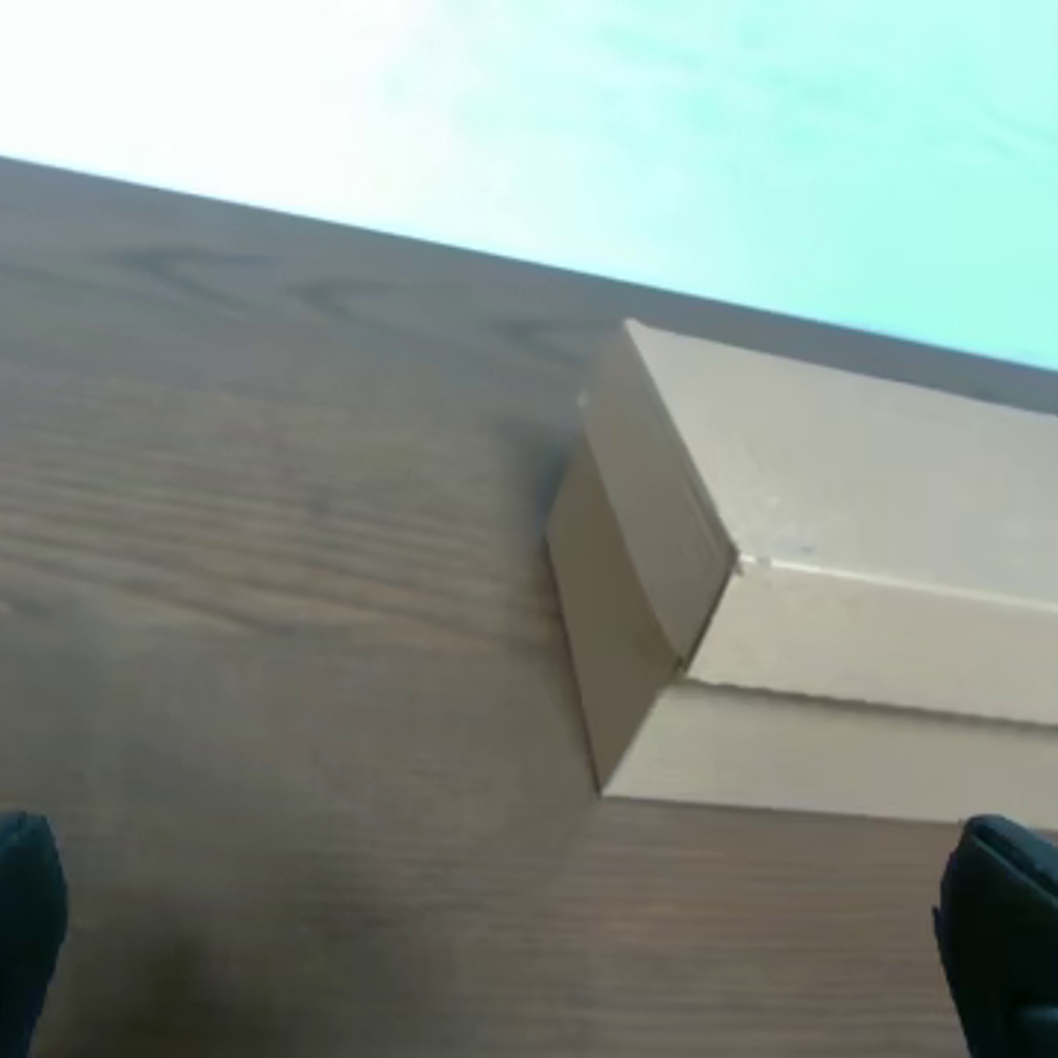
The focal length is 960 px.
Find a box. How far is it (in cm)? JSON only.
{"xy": [909, 630], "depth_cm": 26.0}
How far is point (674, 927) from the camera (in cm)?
27.5
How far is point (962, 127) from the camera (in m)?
0.62
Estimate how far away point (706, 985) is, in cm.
26.3
